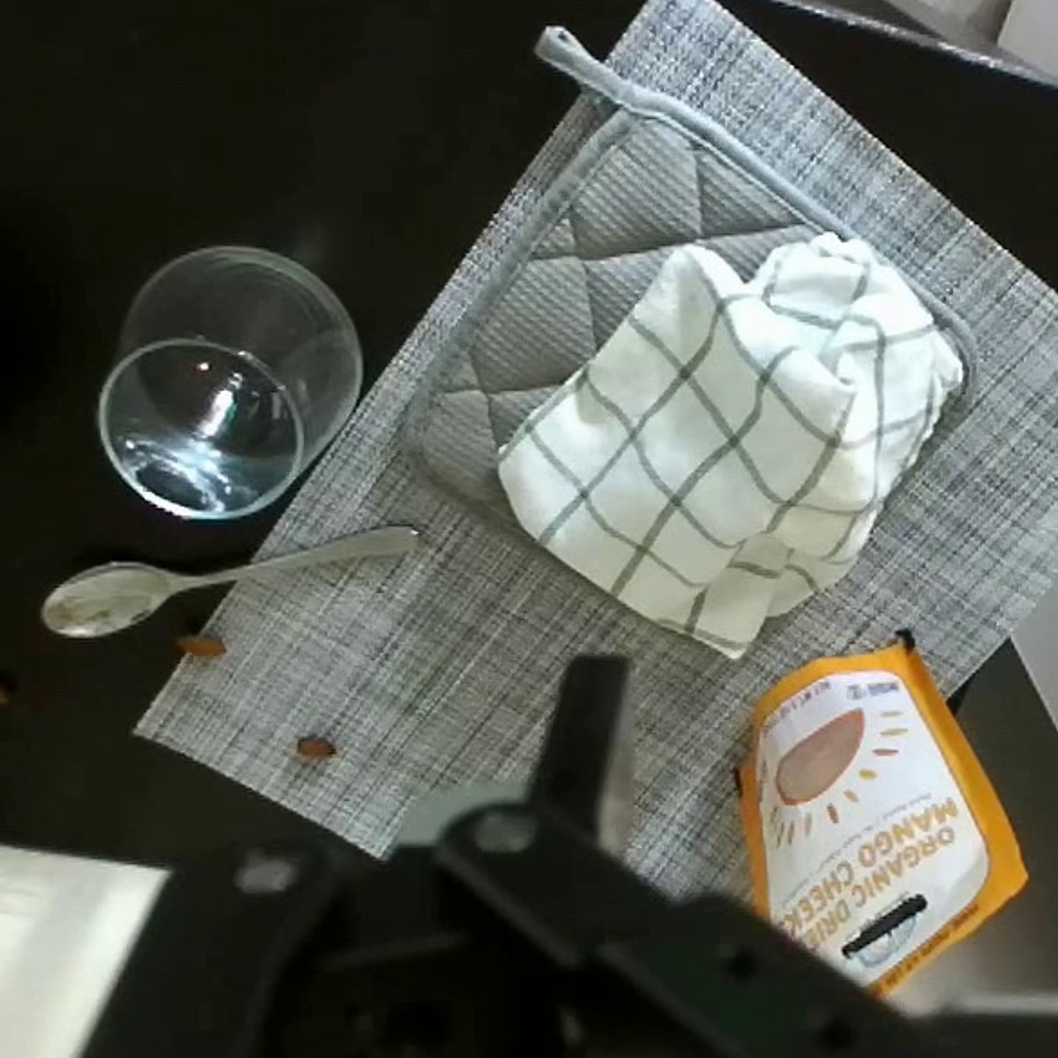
Splitting the image down the middle and listing items per half, on which half's list, right or left, does the checked cloth at 731,434 appear?
right
Which way should the upright mango pouch slide to get closer to the centre of the photo, right or left?
left
